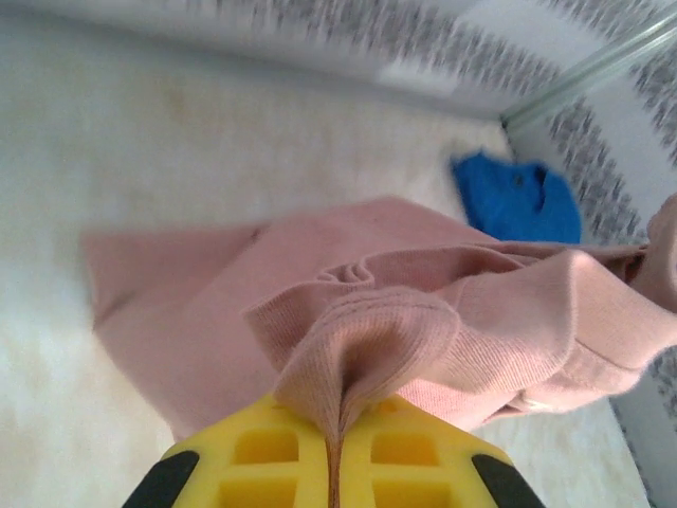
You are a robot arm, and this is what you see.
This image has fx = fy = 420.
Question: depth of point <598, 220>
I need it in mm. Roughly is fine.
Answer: 679

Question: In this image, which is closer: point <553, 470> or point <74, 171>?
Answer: point <74, 171>

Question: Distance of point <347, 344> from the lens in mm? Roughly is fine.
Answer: 71

